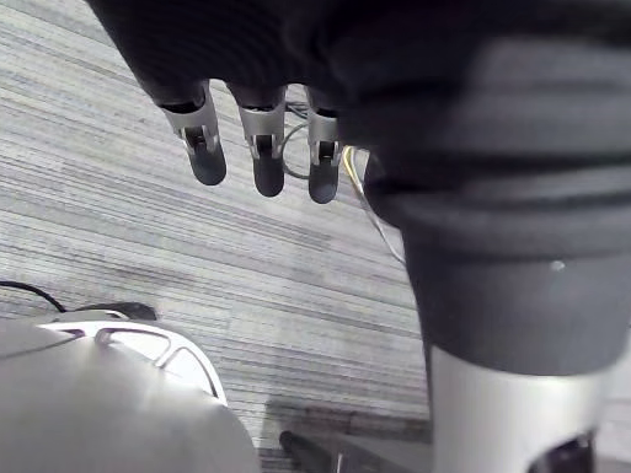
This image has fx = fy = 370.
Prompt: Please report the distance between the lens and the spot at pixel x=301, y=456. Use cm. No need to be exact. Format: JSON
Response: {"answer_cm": 55}

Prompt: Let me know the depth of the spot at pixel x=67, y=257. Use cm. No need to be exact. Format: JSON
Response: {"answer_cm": 52}

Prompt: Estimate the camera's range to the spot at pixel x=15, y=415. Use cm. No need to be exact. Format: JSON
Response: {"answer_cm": 12}

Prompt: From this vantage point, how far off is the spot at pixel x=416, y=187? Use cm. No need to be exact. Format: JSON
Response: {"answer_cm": 6}

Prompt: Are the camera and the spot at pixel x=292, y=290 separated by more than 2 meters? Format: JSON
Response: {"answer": false}

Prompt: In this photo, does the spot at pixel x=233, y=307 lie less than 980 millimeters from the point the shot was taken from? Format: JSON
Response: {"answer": true}

